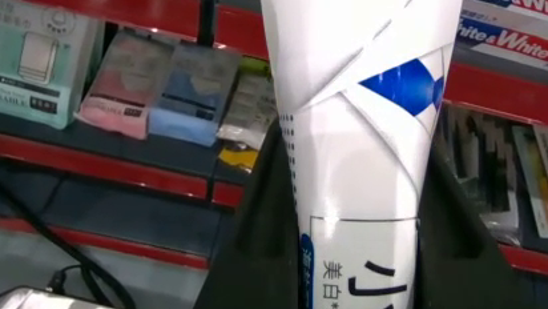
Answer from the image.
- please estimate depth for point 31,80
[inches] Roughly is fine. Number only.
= 29
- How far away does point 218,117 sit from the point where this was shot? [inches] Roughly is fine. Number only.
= 30
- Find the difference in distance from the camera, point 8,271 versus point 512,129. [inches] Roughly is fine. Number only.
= 10
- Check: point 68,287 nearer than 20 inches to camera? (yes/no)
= No
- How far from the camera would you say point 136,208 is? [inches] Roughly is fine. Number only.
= 44
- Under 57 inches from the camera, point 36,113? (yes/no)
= Yes
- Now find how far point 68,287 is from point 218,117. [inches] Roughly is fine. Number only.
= 24
